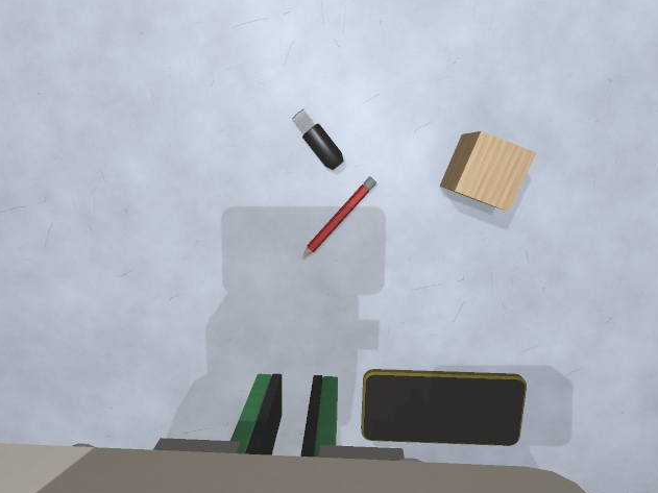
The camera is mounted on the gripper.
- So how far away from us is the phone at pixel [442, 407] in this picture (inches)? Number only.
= 14.5
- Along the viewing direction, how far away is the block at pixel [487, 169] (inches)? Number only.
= 11.3
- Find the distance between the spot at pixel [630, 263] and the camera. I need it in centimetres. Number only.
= 34.5
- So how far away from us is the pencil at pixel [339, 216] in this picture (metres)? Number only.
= 0.337
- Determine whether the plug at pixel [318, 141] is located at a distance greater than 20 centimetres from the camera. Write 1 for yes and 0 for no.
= 1
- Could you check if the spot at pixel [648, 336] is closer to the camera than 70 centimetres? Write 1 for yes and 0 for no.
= 1
